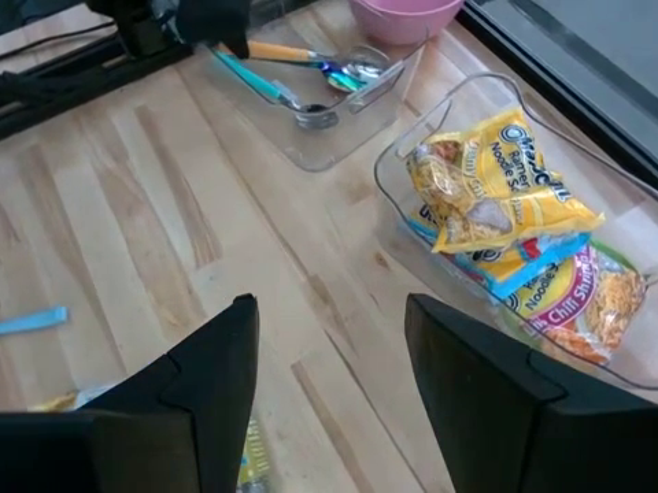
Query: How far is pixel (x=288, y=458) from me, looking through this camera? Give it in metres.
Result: About 0.364 m.
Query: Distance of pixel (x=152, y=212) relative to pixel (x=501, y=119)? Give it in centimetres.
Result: About 35.3 cm.
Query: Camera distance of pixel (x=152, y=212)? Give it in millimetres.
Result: About 465 mm.
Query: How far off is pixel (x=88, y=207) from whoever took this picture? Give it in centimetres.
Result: About 46.9 cm.
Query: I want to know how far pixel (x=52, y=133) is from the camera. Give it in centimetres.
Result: About 51.4 cm.
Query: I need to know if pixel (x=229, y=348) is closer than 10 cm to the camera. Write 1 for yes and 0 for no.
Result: 1
